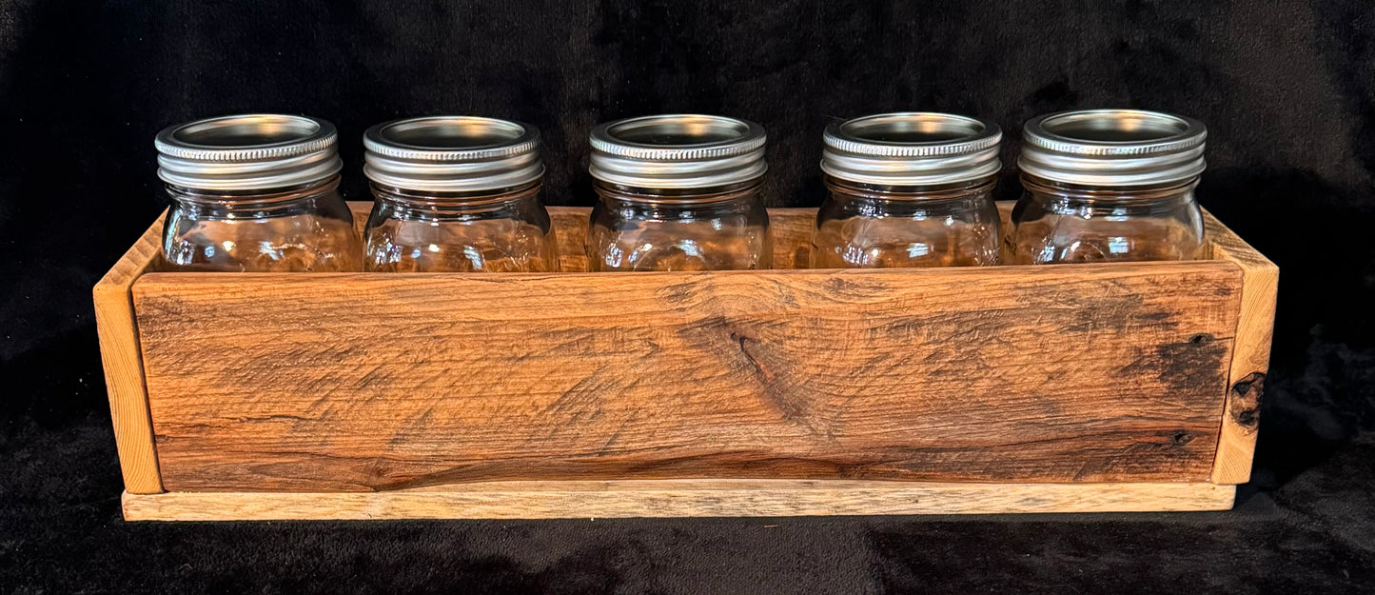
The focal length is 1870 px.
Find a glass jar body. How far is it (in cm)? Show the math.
Position in the image: (1105, 224)
Edges: (1012, 226), (1202, 223)
Apparent size = sqrt((1202 - 1012)**2 + (226 - 223)**2) = 190 px
True size ~ 7.8 cm
Depth = focal length * true size / apparent size = 1870 * 7.8 / 190 = 76.8 cm
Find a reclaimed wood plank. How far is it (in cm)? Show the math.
Position in the image: (685, 496)
Edges: (124, 505), (1229, 496)
Apparent size = sqrt((1229 - 124)**2 + (505 - 496)**2) = 1105 px
True size ~ 45.0 cm
Depth = focal length * true size / apparent size = 1870 * 45.0 / 1105 = 76.2 cm
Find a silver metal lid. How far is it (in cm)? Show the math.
Position in the image: (247, 152)
Edges: (158, 155), (336, 148)
Apparent size = sqrt((336 - 158)**2 + (155 - 148)**2) = 178 px
True size ~ 7.1 cm
Depth = focal length * true size / apparent size = 1870 * 7.1 / 178 = 74.6 cm
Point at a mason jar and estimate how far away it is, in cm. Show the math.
Position in the image: (256, 197)
Edges: (160, 169), (352, 222)
Apparent size = sqrt((352 - 160)**2 + (222 - 169)**2) = 199 px
True size ~ 8.1 cm
Depth = focal length * true size / apparent size = 1870 * 8.1 / 199 = 76.1 cm
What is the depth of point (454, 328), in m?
0.725
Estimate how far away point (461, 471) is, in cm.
75.6
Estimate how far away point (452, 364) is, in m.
0.731
